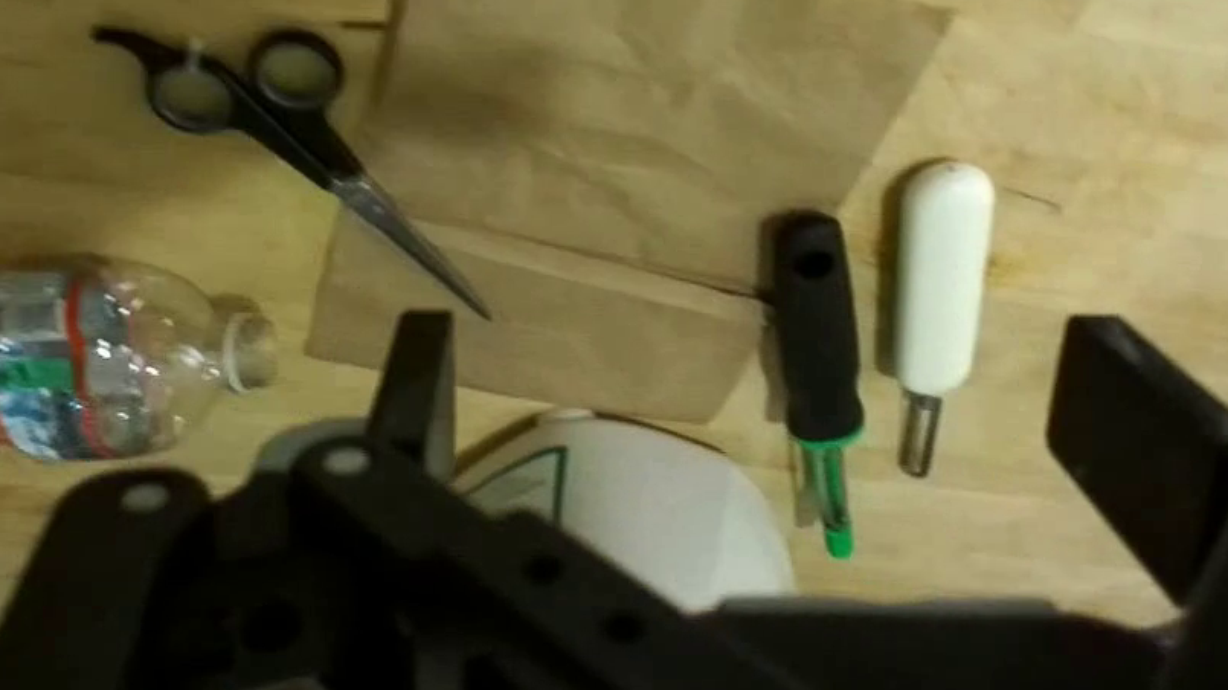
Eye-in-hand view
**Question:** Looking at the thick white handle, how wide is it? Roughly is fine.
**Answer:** Approx. 30mm.

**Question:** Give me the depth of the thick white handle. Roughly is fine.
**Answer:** Approx. 369mm.

